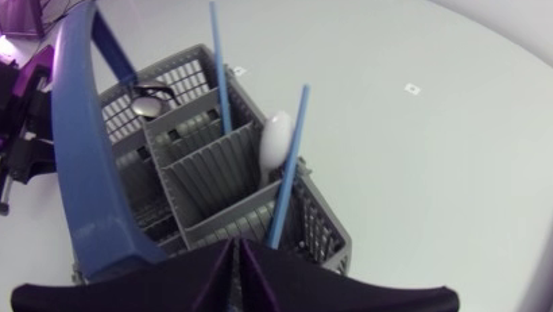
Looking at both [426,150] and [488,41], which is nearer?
[426,150]

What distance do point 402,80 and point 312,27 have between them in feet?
0.566

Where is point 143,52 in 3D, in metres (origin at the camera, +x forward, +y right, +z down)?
(0.492, -0.234, -0.189)

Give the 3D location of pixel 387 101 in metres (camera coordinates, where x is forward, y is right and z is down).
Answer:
(0.349, 0.135, -0.065)

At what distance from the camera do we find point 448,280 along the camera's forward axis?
227mm

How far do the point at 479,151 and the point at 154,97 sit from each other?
343 mm

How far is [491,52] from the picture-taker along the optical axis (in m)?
0.386

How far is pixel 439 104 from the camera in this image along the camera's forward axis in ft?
1.107

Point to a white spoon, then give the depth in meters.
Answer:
(278,139), 0.191 meters

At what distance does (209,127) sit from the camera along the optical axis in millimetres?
253

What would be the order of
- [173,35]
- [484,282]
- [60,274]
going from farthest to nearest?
1. [173,35]
2. [60,274]
3. [484,282]

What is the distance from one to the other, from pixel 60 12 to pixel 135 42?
24.52 inches

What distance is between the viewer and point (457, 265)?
232mm

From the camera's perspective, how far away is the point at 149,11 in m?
0.595

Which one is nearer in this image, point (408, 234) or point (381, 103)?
point (408, 234)

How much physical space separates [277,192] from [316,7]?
1.370 ft

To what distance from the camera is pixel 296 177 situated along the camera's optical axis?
0.640 ft

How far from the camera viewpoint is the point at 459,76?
361 millimetres
